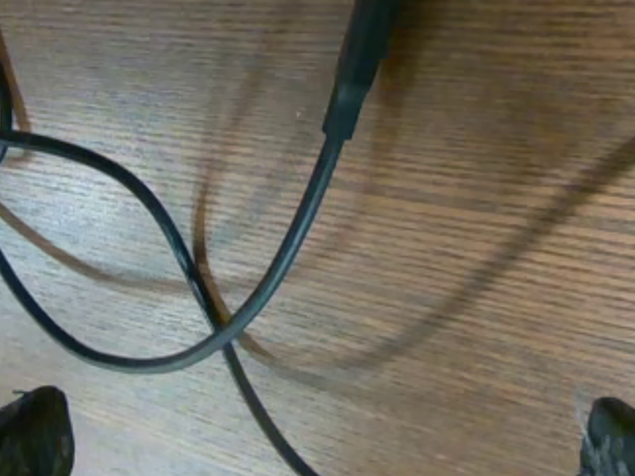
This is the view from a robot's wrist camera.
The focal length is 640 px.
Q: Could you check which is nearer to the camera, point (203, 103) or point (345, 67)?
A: Point (345, 67)
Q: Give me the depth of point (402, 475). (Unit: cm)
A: Approximately 17.5 cm
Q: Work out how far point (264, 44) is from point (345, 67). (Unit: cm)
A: Approximately 2.7 cm
